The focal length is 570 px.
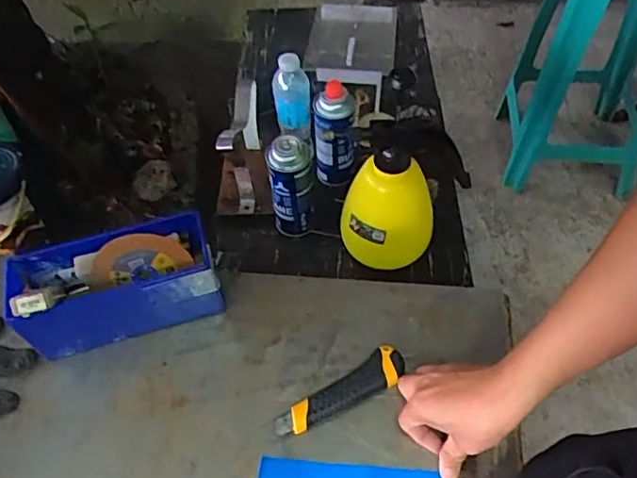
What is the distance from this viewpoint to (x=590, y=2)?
1333 mm

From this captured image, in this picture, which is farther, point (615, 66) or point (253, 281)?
point (615, 66)

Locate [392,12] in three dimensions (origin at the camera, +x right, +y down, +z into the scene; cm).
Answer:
(15.2, -46.6, 116.9)

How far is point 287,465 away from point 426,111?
714 millimetres

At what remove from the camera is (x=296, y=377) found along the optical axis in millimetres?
621

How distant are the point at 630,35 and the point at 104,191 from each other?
1601 mm

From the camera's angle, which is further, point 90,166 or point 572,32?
point 90,166

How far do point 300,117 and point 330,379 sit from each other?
49.6 cm

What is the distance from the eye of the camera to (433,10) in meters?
2.448

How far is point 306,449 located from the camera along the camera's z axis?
57.1 centimetres

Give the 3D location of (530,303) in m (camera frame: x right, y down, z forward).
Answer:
(0.579, 0.175, 1.526)

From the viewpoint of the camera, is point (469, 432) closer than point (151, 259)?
Yes

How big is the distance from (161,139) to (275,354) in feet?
3.988

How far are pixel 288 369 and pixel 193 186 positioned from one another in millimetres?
1155

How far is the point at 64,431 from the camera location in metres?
0.588

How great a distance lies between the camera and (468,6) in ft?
8.005

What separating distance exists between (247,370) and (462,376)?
0.240 m

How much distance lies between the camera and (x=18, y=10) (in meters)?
1.378

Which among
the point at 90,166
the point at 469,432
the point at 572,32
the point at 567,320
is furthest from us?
the point at 90,166

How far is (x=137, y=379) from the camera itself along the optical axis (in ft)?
2.071

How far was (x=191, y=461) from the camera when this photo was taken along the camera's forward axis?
0.561 m

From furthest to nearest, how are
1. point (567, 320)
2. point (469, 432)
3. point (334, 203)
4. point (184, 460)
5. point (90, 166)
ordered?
point (90, 166) > point (334, 203) > point (184, 460) > point (469, 432) > point (567, 320)

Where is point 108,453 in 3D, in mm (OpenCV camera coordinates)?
(-211, 215, 569)
